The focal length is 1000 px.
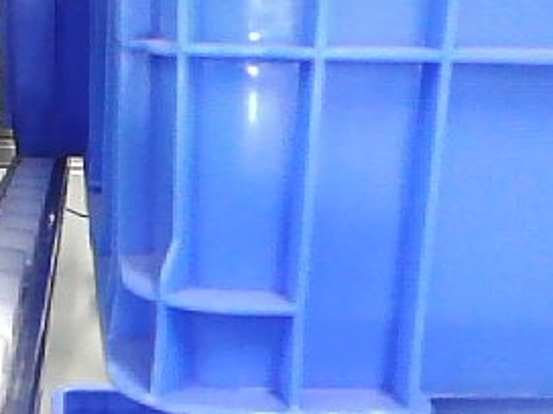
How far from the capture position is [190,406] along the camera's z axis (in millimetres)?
253

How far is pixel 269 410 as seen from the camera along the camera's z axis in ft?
0.82

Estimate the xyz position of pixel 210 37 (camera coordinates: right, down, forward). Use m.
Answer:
(-0.015, -0.038, 0.225)

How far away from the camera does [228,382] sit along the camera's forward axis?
0.25 m

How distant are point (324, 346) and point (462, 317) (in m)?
0.04

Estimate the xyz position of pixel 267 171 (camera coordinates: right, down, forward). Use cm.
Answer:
(-0.2, -0.8, 23.5)

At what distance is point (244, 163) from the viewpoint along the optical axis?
23.5 centimetres

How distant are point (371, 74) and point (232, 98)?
0.03 m

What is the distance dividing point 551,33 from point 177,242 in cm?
9.5

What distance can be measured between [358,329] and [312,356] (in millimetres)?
14

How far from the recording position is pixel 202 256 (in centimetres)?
24.3

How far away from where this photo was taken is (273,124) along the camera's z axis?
23.3 cm

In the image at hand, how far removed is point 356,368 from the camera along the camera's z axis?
0.26 metres

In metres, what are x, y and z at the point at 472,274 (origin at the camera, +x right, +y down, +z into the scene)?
(0.047, 0.017, 0.254)

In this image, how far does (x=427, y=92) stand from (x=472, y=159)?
0.02 m

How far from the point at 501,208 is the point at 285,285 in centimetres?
5.4

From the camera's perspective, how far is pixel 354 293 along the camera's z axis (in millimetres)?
250

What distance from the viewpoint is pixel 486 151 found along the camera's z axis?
242 mm
